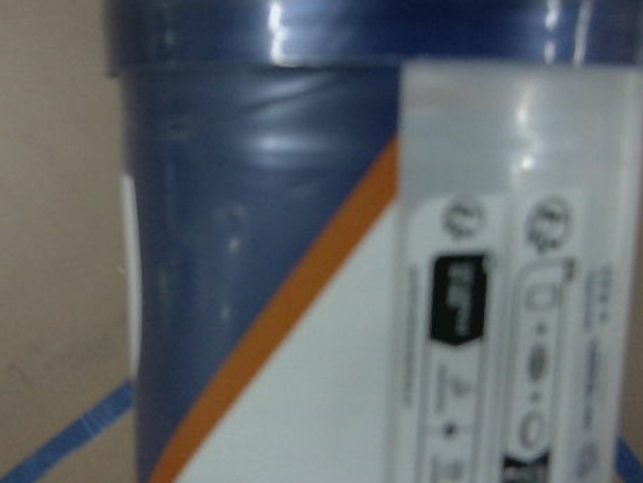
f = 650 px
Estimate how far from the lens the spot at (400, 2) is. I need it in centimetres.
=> 8.8 centimetres
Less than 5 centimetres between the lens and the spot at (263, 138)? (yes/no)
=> no
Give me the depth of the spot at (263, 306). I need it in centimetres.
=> 9.8 centimetres
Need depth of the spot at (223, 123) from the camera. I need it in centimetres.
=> 9.5 centimetres
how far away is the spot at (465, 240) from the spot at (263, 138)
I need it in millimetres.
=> 33 millimetres
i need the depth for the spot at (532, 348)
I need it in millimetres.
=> 107 millimetres
